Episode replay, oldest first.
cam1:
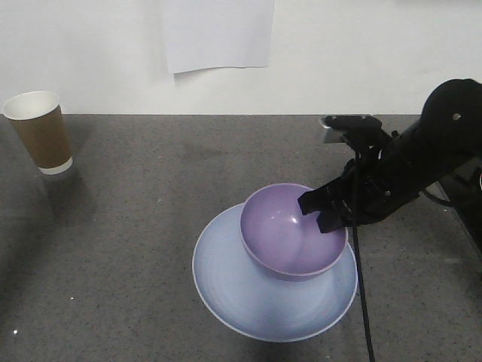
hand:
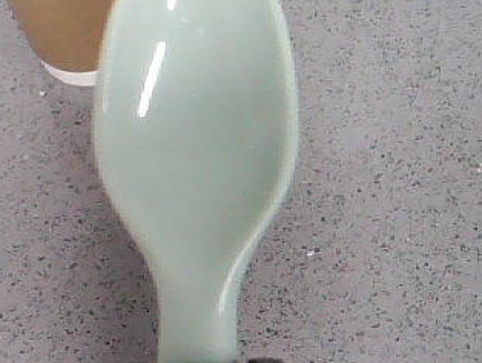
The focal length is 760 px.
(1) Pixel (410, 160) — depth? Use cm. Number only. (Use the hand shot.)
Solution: 40
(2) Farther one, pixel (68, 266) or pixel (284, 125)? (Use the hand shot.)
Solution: pixel (68, 266)
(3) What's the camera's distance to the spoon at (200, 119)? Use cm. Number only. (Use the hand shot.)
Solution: 15
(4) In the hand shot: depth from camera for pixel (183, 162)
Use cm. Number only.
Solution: 15
